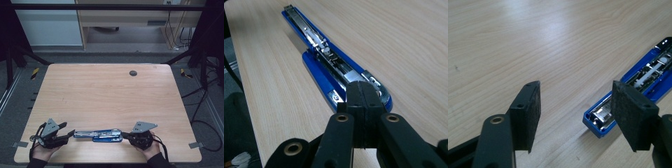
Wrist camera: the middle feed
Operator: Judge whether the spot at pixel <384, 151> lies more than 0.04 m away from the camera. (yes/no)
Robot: Yes.
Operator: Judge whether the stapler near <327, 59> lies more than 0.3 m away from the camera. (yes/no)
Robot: No.
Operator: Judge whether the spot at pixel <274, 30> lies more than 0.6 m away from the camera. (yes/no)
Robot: No.
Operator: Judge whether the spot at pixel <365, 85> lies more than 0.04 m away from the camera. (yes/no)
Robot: Yes.
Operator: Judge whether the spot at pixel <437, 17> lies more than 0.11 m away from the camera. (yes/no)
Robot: Yes.
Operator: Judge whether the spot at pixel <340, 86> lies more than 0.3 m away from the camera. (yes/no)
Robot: No.
